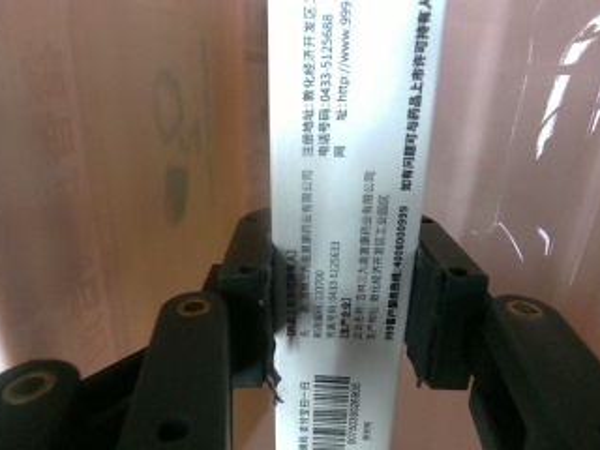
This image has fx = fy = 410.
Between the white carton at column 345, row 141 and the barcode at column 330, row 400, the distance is 6.2 centimeters.
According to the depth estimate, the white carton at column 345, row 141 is 7.6 centimeters from the camera.
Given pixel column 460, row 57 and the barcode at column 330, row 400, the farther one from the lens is pixel column 460, row 57.
